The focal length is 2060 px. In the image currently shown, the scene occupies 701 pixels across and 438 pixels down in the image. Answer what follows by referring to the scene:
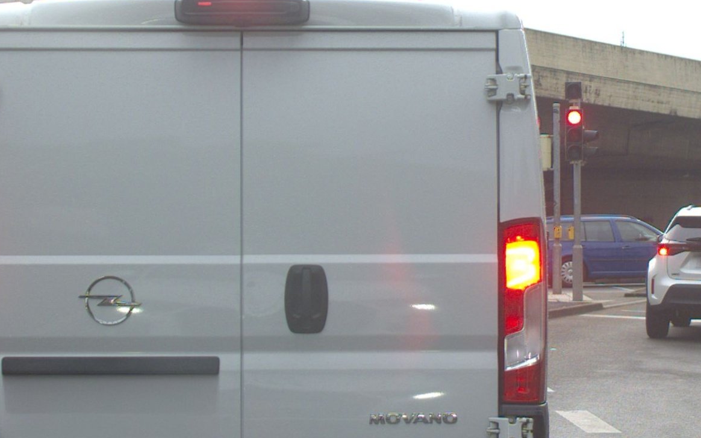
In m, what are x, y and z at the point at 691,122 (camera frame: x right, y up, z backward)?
(10.52, 2.97, -63.73)

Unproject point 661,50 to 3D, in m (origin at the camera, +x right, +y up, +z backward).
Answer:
(8.90, 4.80, -59.02)

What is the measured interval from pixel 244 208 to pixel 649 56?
52627 mm

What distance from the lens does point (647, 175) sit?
237 feet

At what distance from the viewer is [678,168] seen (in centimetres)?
7210

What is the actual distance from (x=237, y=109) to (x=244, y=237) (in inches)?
16.4

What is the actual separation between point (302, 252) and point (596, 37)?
50311mm

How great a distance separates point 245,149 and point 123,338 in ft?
2.38

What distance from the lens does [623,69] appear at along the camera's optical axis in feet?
188

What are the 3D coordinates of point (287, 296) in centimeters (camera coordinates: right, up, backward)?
(-20, -25, -667)

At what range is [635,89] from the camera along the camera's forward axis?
5770 cm

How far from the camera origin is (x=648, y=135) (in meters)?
63.3

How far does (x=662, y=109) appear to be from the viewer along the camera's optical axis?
194ft

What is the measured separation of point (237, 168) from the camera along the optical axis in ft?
22.0

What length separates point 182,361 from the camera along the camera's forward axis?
21.9ft

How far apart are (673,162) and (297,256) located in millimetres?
64561

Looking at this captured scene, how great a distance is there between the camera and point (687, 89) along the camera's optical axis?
59887mm
